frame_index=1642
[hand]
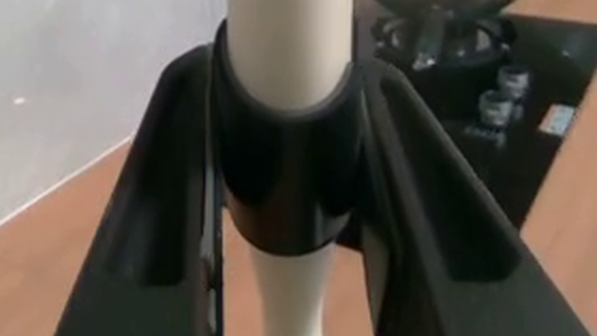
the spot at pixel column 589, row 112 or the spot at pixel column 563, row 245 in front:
spot at pixel column 563, row 245
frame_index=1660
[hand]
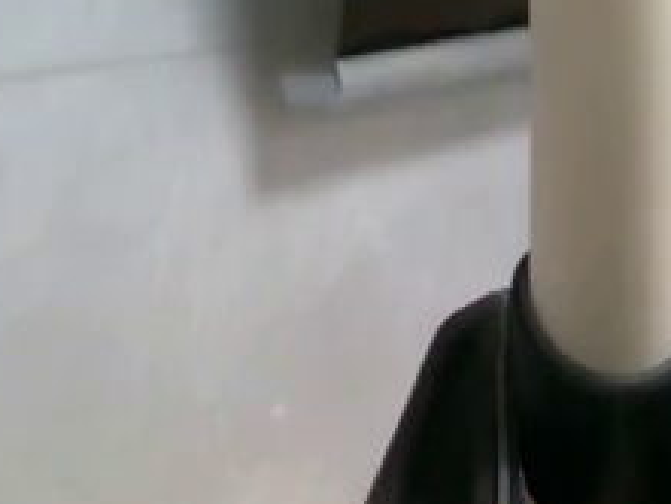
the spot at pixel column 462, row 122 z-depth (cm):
88.0
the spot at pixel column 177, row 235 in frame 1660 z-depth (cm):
71.1
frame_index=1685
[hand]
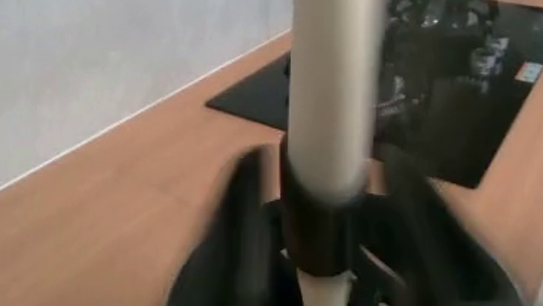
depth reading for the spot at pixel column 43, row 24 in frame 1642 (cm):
76.8
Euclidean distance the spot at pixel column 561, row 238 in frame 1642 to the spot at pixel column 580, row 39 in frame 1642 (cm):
49.9
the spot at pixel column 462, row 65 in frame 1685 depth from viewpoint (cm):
74.2
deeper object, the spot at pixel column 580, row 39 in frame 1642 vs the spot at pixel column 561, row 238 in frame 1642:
spot at pixel column 580, row 39 in frame 1642
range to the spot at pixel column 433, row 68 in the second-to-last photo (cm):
64.5
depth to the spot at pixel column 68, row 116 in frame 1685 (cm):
68.2
